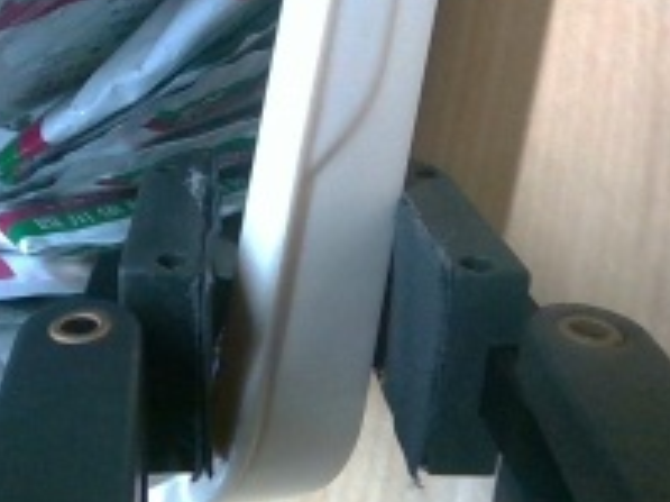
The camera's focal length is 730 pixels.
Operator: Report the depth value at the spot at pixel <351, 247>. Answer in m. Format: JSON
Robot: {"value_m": 0.089}
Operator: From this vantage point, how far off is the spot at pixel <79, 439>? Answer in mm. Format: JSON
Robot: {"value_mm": 58}
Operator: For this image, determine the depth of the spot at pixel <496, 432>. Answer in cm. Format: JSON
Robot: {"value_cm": 7.8}
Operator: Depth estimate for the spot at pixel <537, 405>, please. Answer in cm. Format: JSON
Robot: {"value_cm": 7.0}
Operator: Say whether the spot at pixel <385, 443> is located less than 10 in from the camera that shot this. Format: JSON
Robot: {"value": true}
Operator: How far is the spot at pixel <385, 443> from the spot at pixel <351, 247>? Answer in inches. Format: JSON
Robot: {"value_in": 2.6}
